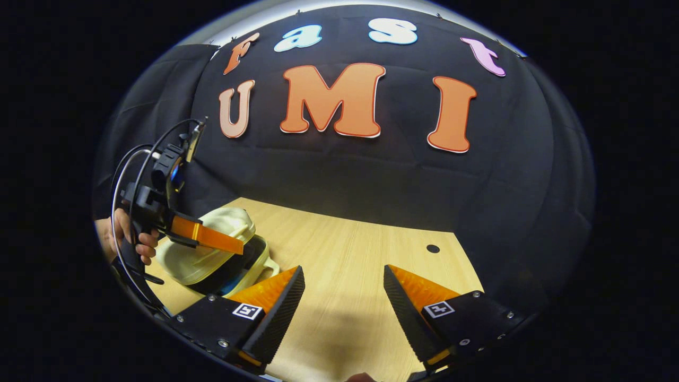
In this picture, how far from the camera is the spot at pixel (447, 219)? 575mm
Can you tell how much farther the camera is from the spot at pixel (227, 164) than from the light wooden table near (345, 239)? 129mm
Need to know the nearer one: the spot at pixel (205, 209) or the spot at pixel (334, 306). The spot at pixel (334, 306)
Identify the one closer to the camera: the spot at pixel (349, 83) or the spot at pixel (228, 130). The spot at pixel (349, 83)
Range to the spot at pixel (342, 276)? 416mm
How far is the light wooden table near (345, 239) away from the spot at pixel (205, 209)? 862mm
